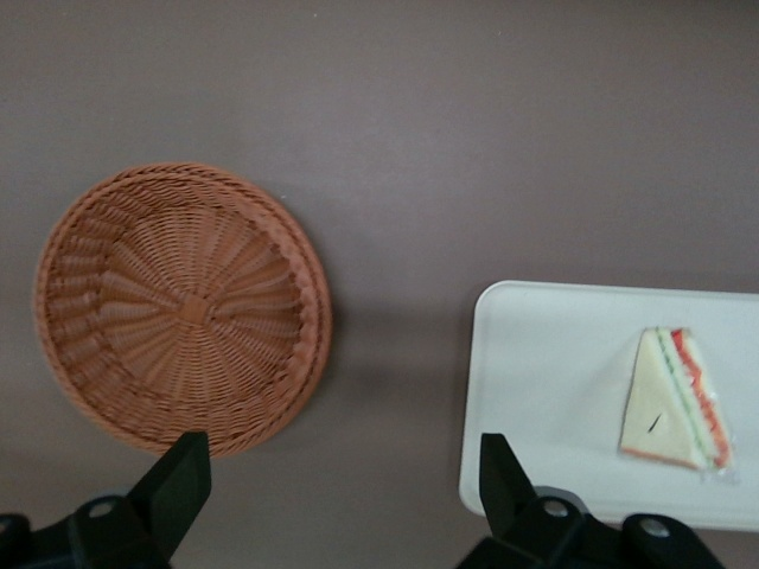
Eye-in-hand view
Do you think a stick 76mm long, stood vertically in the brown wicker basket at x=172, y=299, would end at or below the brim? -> no
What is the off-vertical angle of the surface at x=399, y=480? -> 90 degrees
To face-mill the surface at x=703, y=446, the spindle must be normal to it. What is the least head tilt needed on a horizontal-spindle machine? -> 58 degrees
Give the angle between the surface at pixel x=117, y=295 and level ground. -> 2 degrees
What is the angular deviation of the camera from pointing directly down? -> 7 degrees
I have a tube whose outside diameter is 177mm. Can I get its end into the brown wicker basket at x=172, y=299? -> yes
